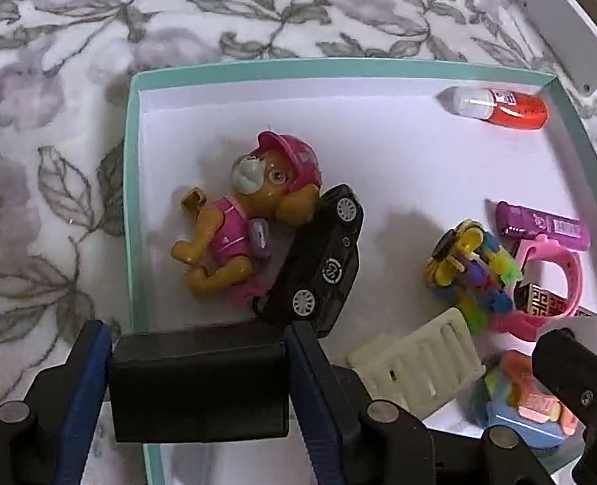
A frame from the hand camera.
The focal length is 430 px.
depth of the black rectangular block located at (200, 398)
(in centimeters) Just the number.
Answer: 10.8
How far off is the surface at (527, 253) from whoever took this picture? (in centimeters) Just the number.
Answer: 21.2
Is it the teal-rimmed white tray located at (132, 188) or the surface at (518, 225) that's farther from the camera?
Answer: surface at (518, 225)
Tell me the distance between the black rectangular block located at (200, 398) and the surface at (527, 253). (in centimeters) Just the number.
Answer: 18.8
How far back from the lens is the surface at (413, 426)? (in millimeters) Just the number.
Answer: 78
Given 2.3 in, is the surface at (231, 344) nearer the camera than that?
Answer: No.
